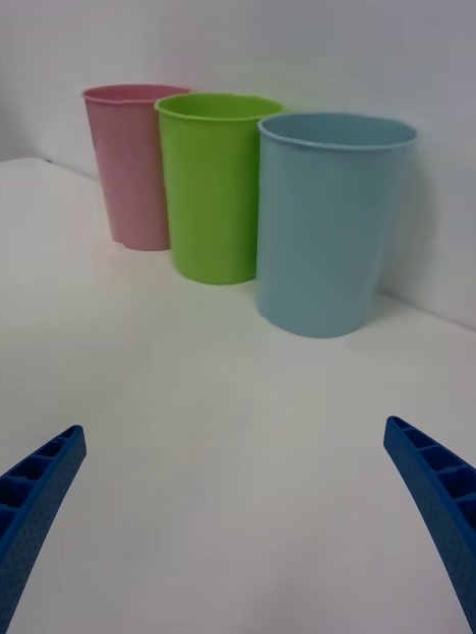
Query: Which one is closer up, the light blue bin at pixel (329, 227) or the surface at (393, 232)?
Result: light blue bin at pixel (329, 227)
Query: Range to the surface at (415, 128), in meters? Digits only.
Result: 0.446
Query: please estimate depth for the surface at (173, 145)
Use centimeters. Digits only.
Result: 47.4
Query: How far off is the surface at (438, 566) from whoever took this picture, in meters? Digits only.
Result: 0.282
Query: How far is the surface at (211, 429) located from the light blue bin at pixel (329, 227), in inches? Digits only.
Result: 8.9
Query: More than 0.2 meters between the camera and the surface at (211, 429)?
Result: yes
